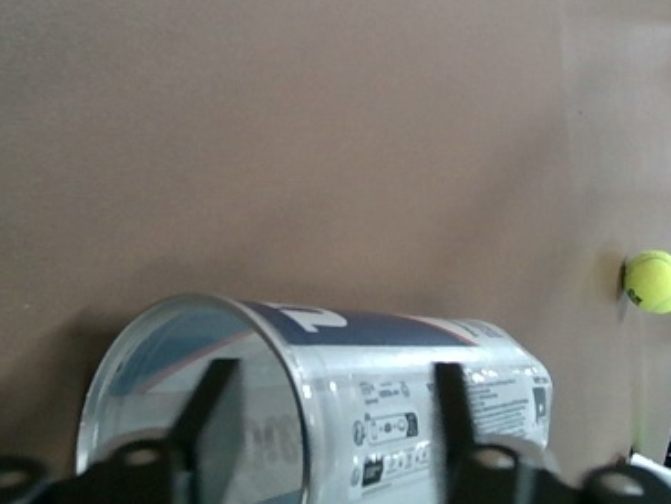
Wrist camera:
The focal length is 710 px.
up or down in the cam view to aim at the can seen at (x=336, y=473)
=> Down
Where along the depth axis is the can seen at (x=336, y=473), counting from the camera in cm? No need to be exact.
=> 16 cm
